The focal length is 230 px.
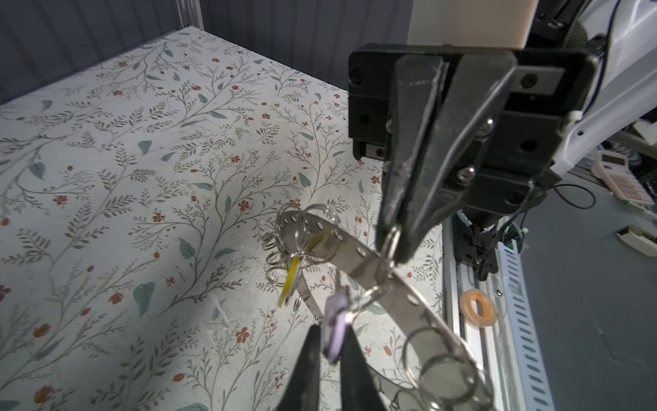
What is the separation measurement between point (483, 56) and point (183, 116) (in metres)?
0.467

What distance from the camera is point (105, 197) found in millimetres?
302

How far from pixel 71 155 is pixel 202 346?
31.9cm

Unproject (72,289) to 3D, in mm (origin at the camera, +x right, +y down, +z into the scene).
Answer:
(-268, 82, 240)

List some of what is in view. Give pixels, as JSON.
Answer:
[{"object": "yellow tag", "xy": [290, 281]}, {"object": "keyring", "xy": [359, 260]}]

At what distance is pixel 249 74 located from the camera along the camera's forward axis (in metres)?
0.537

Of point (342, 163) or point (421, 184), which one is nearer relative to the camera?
point (421, 184)

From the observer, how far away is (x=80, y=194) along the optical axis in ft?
0.974

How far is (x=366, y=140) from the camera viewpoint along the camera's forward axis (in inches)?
5.82

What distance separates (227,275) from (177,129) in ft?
0.878

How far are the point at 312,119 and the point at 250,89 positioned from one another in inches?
5.91

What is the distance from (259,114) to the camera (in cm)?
46.3

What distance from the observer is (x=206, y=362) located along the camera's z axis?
23.2cm

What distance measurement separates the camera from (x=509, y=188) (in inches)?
4.53

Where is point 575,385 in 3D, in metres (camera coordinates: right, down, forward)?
(0.321, 0.220, 0.300)

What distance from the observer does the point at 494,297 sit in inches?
13.68

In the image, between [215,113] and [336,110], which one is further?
[336,110]
